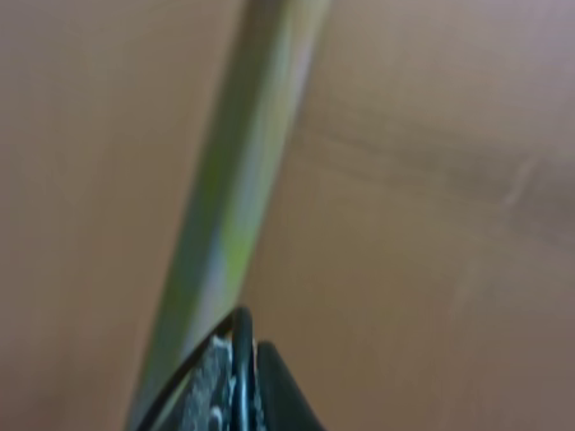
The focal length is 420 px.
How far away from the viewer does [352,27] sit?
0.787 feet

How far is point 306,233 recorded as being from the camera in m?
0.260

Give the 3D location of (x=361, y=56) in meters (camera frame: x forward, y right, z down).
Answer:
(0.238, 0.042, -0.090)

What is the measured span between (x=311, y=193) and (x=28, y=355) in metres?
0.187

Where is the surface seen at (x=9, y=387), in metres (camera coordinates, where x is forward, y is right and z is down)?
(0.217, -0.154, 0.095)

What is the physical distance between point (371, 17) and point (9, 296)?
9.61 inches

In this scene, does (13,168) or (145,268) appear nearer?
(13,168)

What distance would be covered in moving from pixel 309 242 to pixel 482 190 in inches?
3.92

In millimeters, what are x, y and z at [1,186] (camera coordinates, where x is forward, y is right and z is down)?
(176, -129, -13)

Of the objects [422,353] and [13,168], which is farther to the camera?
[422,353]

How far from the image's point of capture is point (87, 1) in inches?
6.76

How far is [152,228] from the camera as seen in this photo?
0.245 meters

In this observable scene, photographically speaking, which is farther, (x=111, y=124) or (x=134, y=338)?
(x=134, y=338)

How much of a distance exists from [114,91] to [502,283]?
0.699ft

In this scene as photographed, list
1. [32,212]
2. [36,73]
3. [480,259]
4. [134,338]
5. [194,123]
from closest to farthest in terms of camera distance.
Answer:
1. [36,73]
2. [32,212]
3. [480,259]
4. [194,123]
5. [134,338]

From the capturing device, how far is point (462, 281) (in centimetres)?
21.7

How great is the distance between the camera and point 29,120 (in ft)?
0.561

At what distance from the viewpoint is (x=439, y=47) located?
0.218 m

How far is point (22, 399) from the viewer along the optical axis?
225 millimetres

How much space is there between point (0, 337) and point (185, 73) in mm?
170

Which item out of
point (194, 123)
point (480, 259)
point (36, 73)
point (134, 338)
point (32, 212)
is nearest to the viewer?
point (36, 73)

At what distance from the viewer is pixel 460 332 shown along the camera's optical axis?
0.717 ft

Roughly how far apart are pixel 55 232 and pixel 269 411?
7.06 inches
